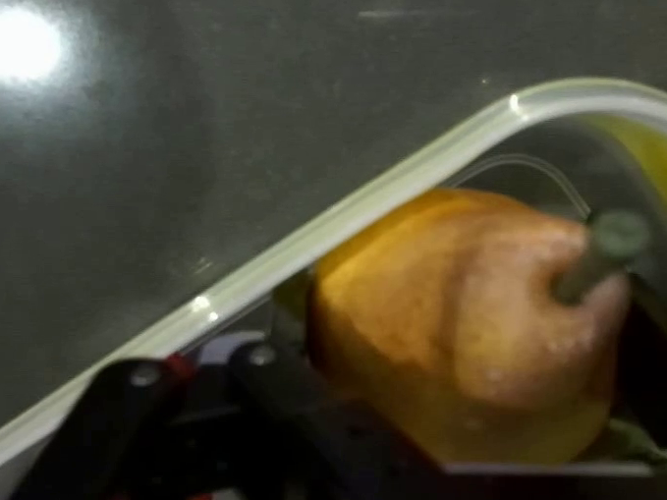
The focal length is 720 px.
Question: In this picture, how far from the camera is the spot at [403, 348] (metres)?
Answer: 0.133 m or so.

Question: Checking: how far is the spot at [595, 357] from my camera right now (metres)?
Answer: The depth is 0.133 m.

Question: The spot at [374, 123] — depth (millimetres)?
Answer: About 192 mm.

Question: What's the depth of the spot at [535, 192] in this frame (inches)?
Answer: The camera is 7.5 in from the spot at [535, 192].

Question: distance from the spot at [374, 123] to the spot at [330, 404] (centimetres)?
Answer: Straight line: 10.7 cm.

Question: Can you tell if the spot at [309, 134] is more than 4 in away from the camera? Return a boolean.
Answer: True

